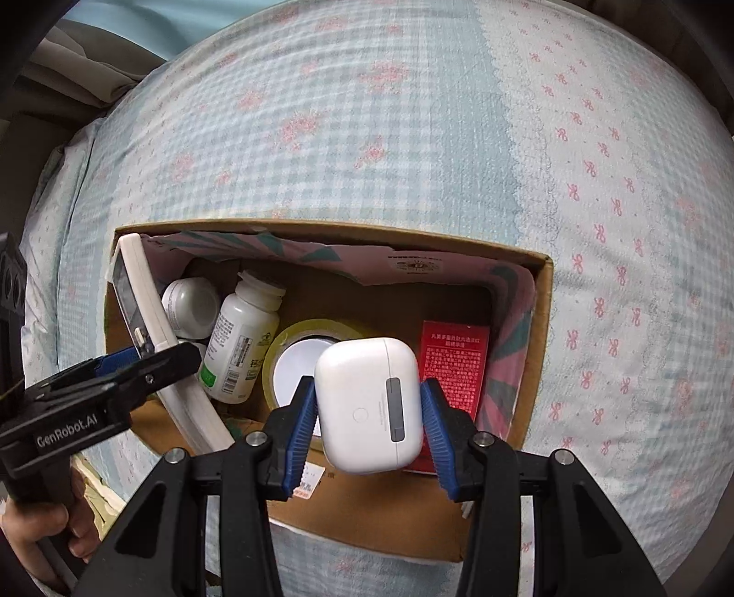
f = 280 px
Q1. Tell me the width of the white earbud case @ 368,384 in the real world.
A1. 41 millimeters

Q2. How far is the white earbud case @ 368,384 away from the box @ 383,513?
A2. 101 millimeters

Q3. Determine whether the white earbud case @ 368,384 or the box @ 383,513 is closer to the camera.
A3. The white earbud case

